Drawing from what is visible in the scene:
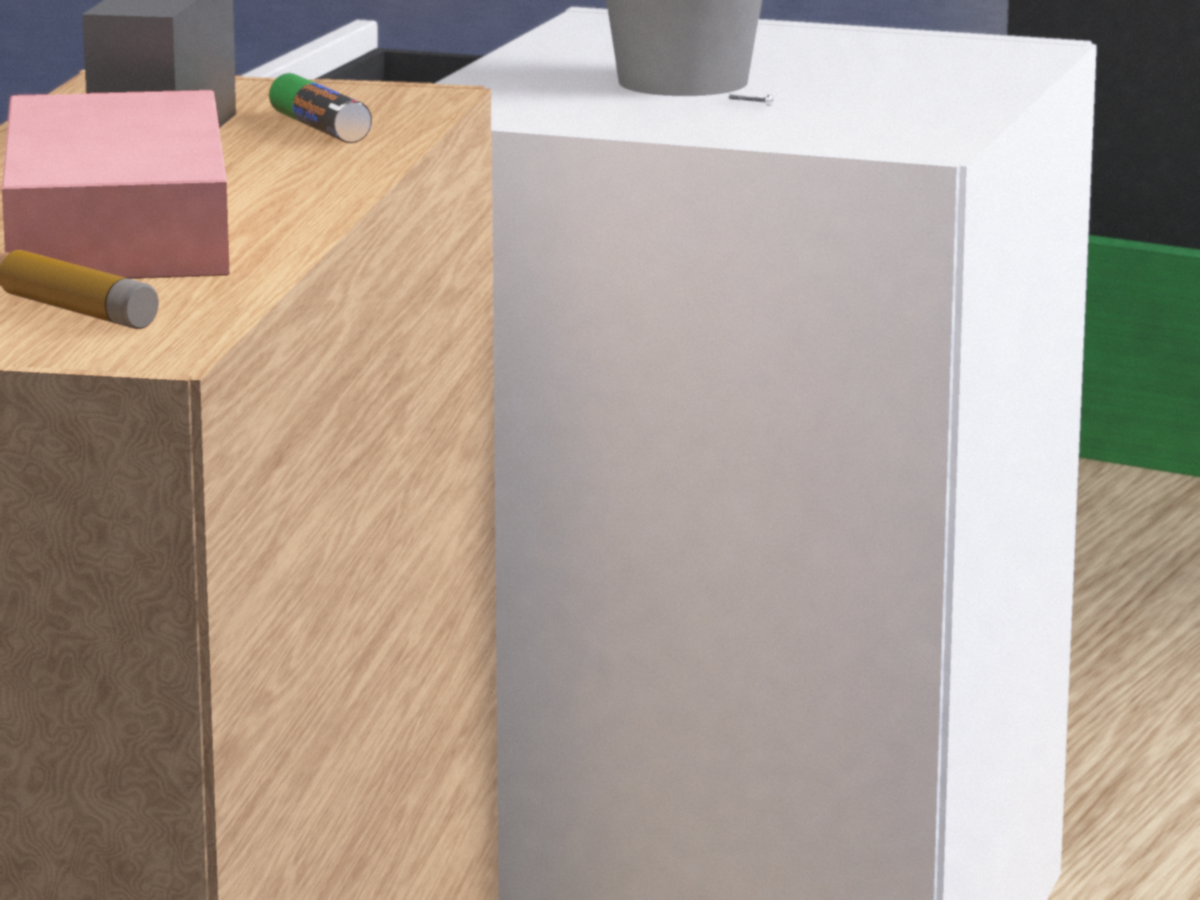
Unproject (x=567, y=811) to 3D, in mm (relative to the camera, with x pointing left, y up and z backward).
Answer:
(16, -177, -1791)

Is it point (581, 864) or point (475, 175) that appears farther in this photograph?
point (581, 864)

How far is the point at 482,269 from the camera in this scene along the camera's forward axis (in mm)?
1639

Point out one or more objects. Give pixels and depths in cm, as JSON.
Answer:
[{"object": "box", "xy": [118, 182], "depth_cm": 131.5}]

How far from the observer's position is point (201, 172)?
1.330 m

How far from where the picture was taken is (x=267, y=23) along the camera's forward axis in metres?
5.306

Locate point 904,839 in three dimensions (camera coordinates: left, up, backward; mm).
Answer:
(-145, -185, -1735)

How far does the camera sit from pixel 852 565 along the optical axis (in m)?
1.703

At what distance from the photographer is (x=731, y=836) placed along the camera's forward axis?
1.765 meters

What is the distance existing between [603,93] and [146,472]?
1.994 ft

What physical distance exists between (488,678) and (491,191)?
230 mm

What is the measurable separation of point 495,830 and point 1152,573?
87.8 centimetres

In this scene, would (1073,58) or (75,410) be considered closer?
(75,410)

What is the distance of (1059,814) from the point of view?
201.2 centimetres

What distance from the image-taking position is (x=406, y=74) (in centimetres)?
199.9

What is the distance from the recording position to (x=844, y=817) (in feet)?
5.716

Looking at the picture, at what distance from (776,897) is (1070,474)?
31.5cm

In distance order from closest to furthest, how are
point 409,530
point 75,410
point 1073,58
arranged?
point 75,410, point 409,530, point 1073,58
